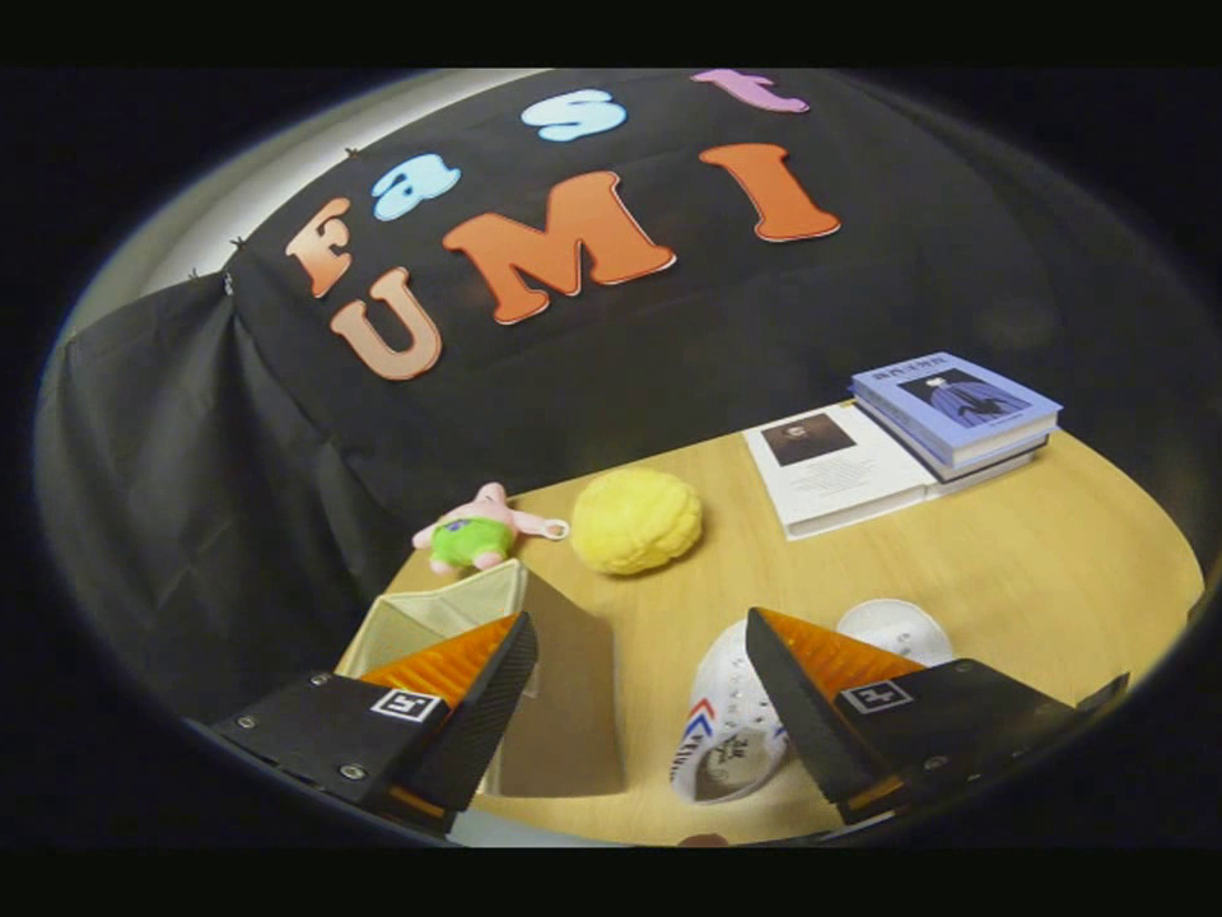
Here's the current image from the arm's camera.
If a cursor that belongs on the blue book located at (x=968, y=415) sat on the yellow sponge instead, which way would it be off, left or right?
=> left
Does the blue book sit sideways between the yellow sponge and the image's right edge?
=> yes
